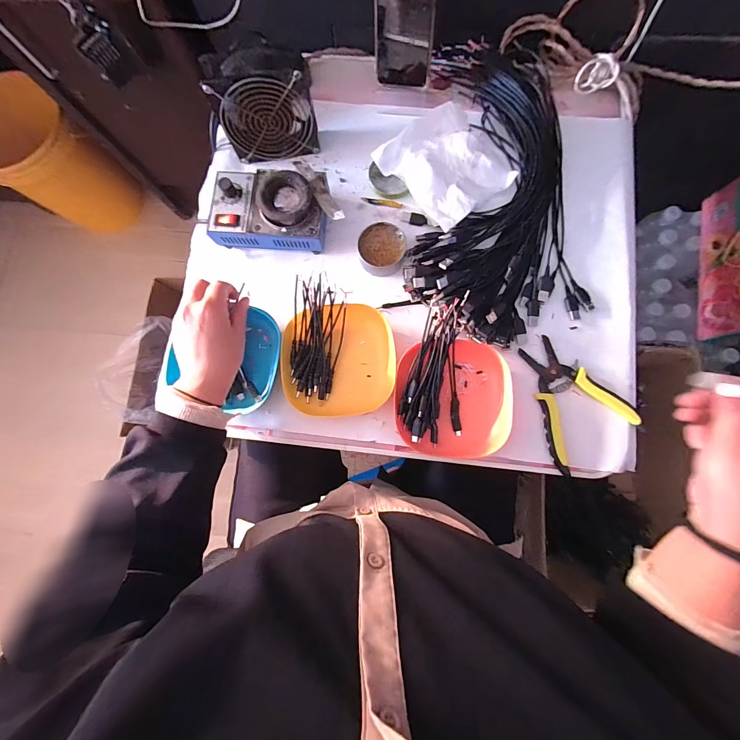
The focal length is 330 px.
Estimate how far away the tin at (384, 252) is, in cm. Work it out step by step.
Edge pixels: (381, 222), (381, 276)
Actual size ≈ 7.3 cm
Apparent size = 276 - 222 = 54 px
Depth = focal length × actual size / apparent size = 330 × 7.3 / 54 = 44.6 cm
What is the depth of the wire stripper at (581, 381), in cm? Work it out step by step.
Edge pixels: (518, 348), (641, 423)
Actual size ≈ 17.9 cm
Apparent size = √((641 - 518)² + (423 - 348)²) = 144 px
Depth = focal length × actual size / apparent size = 330 × 17.9 / 144 = 41.0 cm
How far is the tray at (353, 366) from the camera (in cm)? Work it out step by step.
Edge pixels: (280, 360), (396, 360)
Actual size ≈ 15.0 cm
Apparent size = 396 - 280 = 116 px
Depth = focal length × actual size / apparent size = 330 × 15.0 / 116 = 42.7 cm
